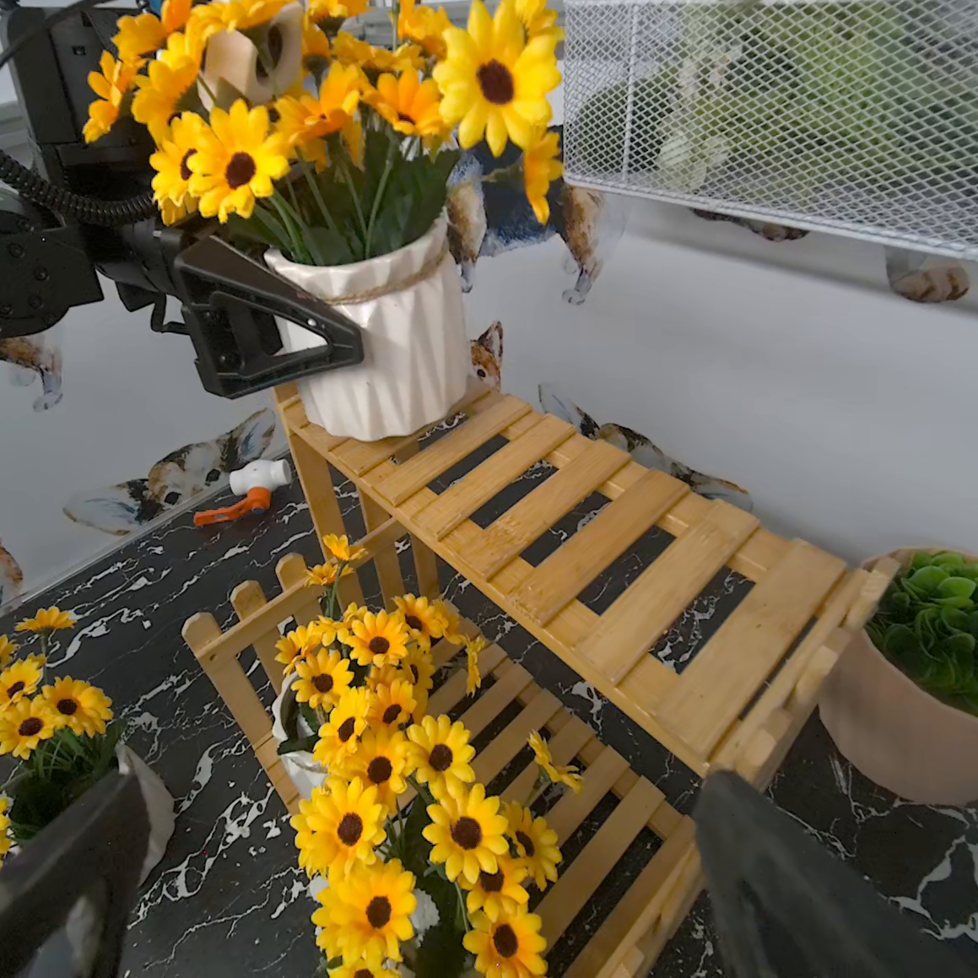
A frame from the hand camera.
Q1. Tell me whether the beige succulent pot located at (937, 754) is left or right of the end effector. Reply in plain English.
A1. From the hand's current position, the beige succulent pot located at (937, 754) is to the right.

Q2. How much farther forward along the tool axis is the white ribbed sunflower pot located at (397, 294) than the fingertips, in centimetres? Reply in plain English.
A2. The fingertips would come level with the white ribbed sunflower pot located at (397, 294) after a forward move of 18.5 cm.

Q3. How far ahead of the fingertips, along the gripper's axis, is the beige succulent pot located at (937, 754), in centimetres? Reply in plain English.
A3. The beige succulent pot located at (937, 754) lies ahead of the gripper tips, along the gripper axis, by 18.2 cm.

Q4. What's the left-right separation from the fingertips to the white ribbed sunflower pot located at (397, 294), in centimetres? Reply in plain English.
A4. The lateral move that lines the hand up with the white ribbed sunflower pot located at (397, 294) is 1.3 cm left.

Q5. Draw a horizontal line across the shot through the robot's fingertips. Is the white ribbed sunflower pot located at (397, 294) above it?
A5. Yes.

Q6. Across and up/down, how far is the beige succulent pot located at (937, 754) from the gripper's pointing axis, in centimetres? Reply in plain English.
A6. The sideways and vertical offset from the gripper's axis to the beige succulent pot located at (937, 754) is 31.9 cm right and 21.2 cm down.

